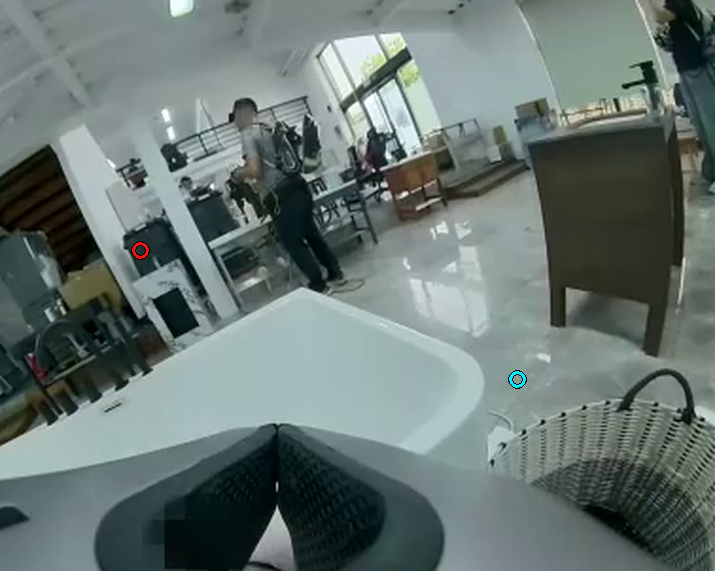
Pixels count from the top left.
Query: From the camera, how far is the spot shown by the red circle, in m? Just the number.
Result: 2.55
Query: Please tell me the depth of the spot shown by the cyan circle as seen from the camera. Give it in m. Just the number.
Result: 1.04
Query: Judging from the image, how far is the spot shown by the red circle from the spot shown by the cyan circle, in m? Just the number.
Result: 3.40
